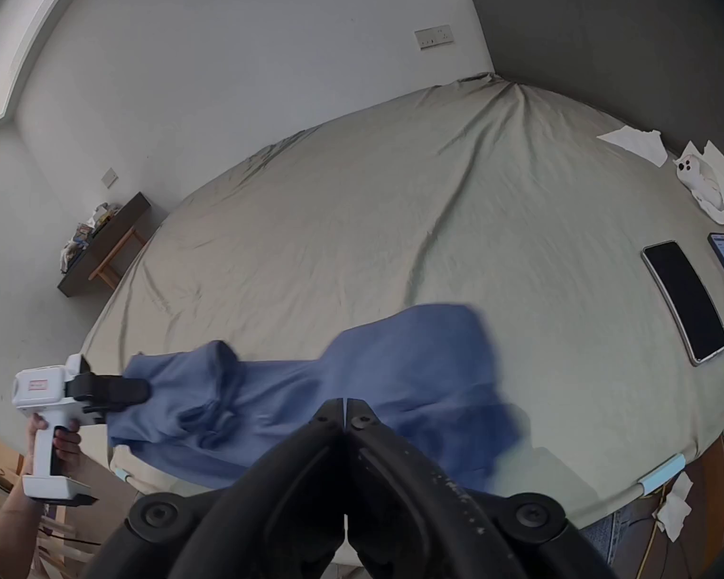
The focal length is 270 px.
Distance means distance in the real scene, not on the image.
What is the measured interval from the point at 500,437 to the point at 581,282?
0.19 m

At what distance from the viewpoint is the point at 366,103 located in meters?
1.13

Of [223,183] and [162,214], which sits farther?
[162,214]

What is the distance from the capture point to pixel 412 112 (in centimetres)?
81.7

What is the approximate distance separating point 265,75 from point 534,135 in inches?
48.71

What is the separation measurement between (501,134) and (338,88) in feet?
3.13

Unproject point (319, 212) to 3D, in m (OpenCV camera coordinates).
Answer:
(-0.087, -0.157, 0.530)

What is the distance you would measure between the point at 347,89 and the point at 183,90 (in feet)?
2.94

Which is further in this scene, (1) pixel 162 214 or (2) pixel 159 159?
(1) pixel 162 214

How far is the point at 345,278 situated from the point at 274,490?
0.33 metres

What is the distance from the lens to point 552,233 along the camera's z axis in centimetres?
28.7

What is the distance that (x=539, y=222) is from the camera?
305mm

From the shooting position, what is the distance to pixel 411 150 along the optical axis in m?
0.58

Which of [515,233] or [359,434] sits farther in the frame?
[515,233]

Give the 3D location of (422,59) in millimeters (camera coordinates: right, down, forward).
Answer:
(303, -1094, 956)

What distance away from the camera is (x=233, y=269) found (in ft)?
1.68

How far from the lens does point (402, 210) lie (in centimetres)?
42.8

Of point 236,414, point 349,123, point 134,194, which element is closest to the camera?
point 236,414

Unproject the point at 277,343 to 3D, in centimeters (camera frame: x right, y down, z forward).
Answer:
(-10.9, 7.1, 33.6)

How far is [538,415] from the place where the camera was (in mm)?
180

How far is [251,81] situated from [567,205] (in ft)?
4.69

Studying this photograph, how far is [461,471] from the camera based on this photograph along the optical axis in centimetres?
15.6

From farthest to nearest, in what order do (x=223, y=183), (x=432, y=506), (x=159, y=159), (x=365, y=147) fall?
(x=159, y=159), (x=223, y=183), (x=365, y=147), (x=432, y=506)
